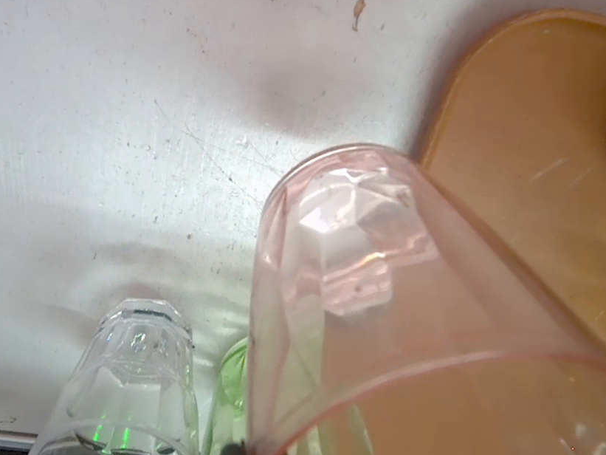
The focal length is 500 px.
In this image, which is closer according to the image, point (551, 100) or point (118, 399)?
point (118, 399)

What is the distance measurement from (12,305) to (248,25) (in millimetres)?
164

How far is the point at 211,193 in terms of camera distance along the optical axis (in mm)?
208

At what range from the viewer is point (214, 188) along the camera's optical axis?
0.207 meters

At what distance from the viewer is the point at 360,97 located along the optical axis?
19.6cm

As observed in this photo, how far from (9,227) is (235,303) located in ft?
0.349

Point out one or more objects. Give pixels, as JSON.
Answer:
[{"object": "pink glass", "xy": [420, 360]}]

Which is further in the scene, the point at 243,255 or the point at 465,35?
the point at 243,255

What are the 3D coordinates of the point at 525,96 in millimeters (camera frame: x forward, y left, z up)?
(201, -85, 48)

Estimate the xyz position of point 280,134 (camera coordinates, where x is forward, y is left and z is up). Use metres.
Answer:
(0.199, 0.010, 0.035)

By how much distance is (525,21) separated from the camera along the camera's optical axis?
178 mm

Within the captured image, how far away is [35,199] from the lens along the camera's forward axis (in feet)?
0.652

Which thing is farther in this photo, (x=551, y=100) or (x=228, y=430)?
(x=228, y=430)

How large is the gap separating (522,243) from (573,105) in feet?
0.196

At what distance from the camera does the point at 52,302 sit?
0.739 feet

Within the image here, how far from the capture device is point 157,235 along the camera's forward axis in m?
0.215

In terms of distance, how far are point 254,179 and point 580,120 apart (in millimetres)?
132

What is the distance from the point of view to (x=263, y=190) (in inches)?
8.28
